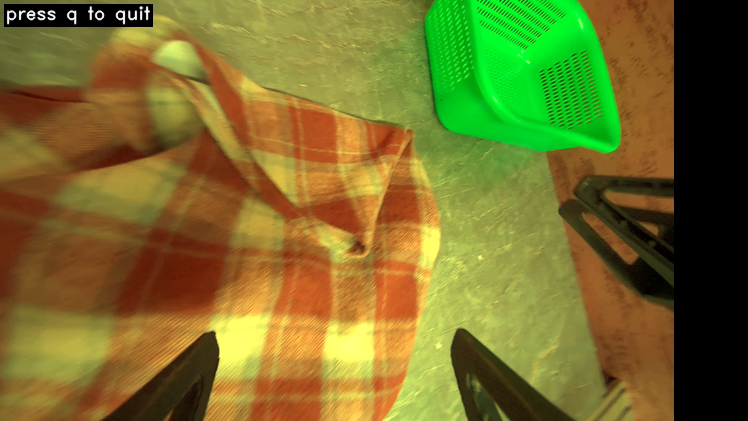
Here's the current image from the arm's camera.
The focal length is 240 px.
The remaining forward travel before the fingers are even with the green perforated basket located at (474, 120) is 0.27 meters.
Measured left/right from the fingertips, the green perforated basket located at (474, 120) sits 0.19 meters to the right.
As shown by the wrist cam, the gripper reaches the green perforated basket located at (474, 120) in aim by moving up.
